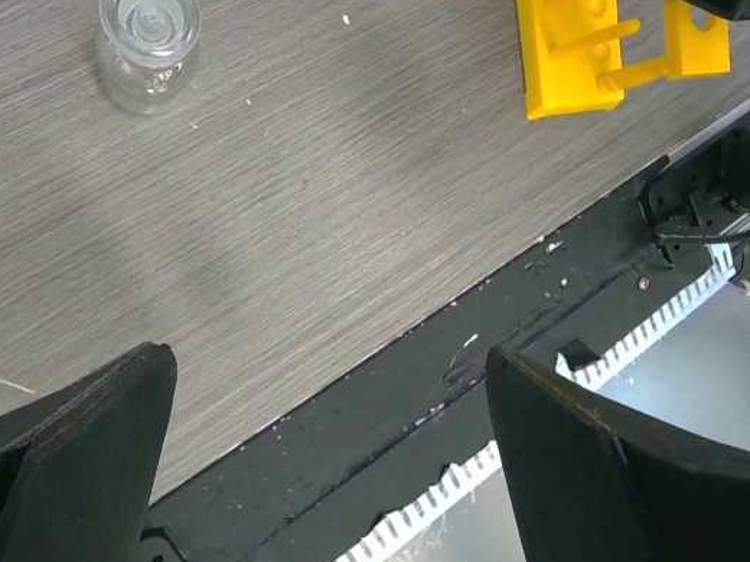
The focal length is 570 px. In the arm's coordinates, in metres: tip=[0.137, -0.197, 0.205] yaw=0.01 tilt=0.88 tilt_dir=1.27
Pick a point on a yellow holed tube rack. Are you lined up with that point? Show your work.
Yellow holed tube rack: at (573, 30)
Where the gripper would land if lowered straight down: (216, 301)
Offset right in the picture ≈ 0.232 m
Offset up in the picture ≈ 0.178 m
Picture right, in the arm's axes = (cos(yaw), sin(yaw)) = (cos(0.01), sin(0.01)) = (1.000, 0.010)
Picture up, in the arm's axes = (-sin(yaw), cos(yaw)) = (-0.010, 1.000)
Move = offset right × picture right + offset up × picture up = 0.232 × (1.000, 0.010) + 0.178 × (-0.010, 1.000) = (0.230, 0.180) m
New position = tip + move = (0.137, -0.197) + (0.230, 0.180) = (0.367, -0.017) m
Length of the move = √(0.230² + 0.180²) = 0.292 m
Lined up (within 0.02 m)? 0.292 ≥ 0.02, so no
